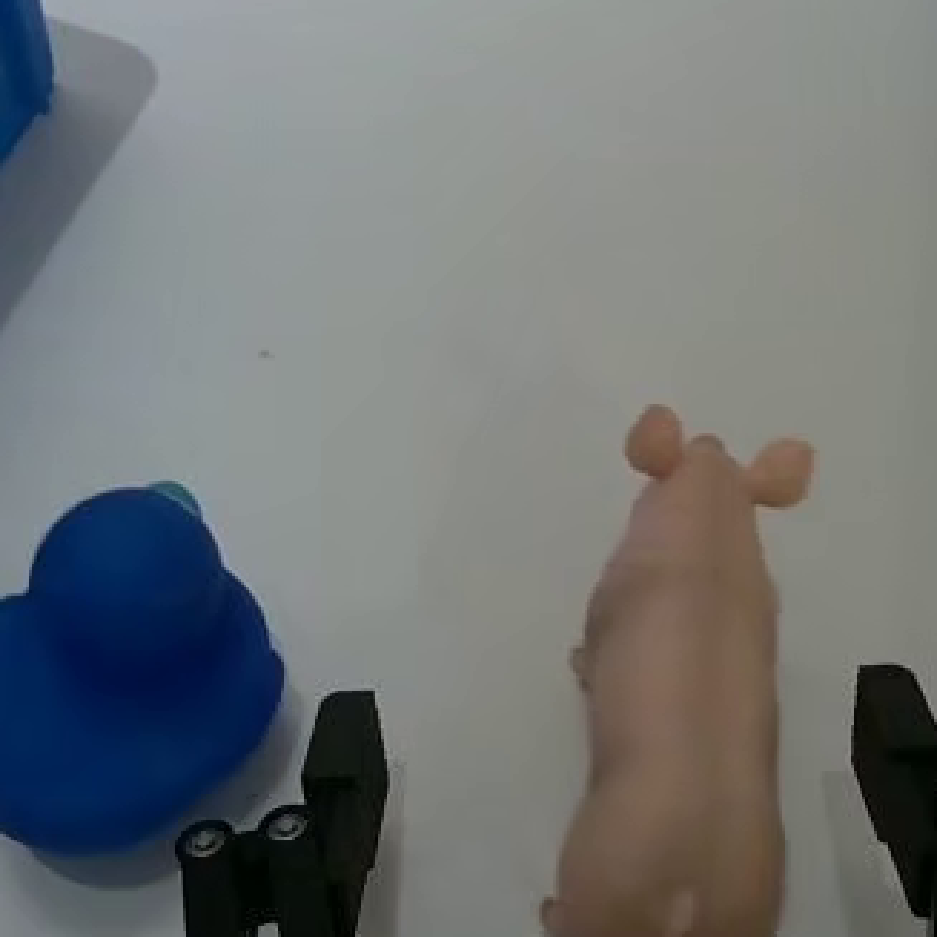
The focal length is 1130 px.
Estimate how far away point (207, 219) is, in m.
0.258
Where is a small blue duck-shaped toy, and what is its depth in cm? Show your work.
Pixel: (116, 692)
Edge pixels: (24, 593), (215, 783)
Apparent size = sqrt((215 - 24)^2 + (783 - 593)^2) = 269 px
Physical size ≈ 4.0 cm
Depth = focal length * physical size / apparent size = 1130 * 4.0 / 269 = 16.8 cm
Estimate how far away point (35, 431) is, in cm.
21.9
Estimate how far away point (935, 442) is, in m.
0.262
